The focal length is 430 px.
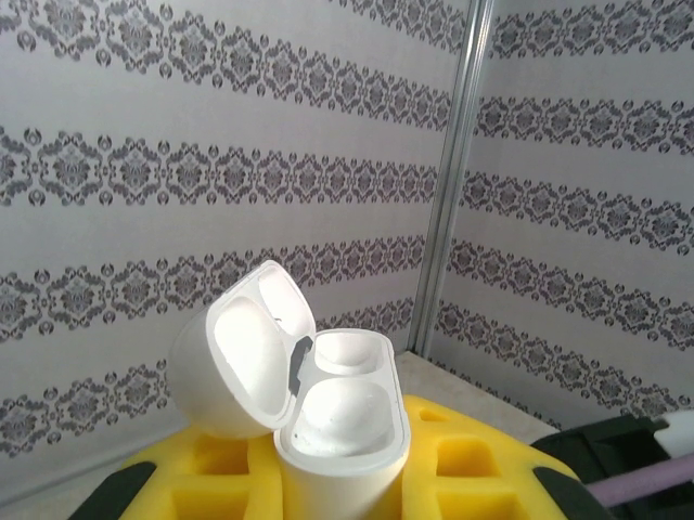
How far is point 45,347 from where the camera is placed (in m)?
0.438

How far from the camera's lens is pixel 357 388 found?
0.257 ft

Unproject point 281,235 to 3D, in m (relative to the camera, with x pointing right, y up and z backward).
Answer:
(-0.084, 0.040, -0.613)

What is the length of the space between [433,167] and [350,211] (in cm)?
22.4

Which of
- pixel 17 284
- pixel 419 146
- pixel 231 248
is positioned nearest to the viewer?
pixel 17 284

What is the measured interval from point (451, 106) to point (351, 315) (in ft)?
1.424

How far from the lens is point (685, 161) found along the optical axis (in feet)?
1.897

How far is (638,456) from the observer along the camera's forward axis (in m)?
0.177

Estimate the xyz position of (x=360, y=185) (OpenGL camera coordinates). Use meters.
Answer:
(0.034, 0.127, -0.696)

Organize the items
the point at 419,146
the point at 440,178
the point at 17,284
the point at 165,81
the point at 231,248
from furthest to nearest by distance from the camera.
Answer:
1. the point at 440,178
2. the point at 419,146
3. the point at 231,248
4. the point at 165,81
5. the point at 17,284

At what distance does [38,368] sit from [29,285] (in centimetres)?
9.2

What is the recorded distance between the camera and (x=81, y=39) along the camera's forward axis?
39.0cm

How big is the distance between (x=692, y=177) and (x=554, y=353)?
33.5cm

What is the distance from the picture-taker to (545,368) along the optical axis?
747mm

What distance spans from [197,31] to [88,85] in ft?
0.426

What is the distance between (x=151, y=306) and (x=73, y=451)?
186 millimetres

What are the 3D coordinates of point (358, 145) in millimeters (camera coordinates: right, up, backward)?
(29, 184, -667)

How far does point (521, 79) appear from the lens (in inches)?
28.57

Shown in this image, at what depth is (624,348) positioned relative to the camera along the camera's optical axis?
25.84 inches

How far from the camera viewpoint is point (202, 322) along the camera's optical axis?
62mm

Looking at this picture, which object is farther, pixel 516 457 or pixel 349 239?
pixel 349 239

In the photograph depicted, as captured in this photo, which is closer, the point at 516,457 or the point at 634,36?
the point at 516,457

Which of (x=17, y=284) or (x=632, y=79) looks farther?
(x=632, y=79)
